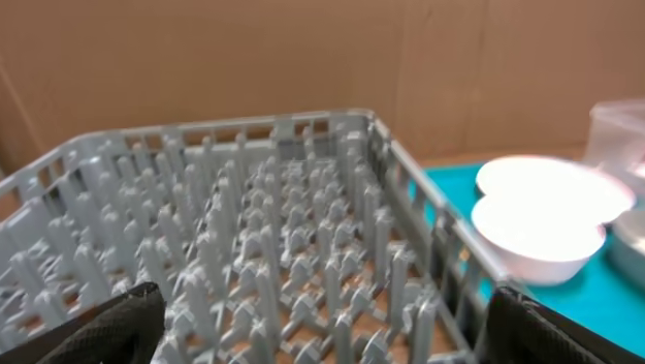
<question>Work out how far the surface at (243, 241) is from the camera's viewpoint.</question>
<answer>roughly 16 in</answer>
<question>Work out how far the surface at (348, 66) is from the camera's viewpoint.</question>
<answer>roughly 22 in</answer>
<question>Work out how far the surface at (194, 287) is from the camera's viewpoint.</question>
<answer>roughly 10 in</answer>
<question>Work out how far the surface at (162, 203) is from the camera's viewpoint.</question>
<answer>roughly 19 in</answer>
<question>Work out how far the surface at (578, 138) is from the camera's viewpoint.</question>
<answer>roughly 26 in</answer>
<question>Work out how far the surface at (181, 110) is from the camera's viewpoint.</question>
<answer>roughly 23 in</answer>
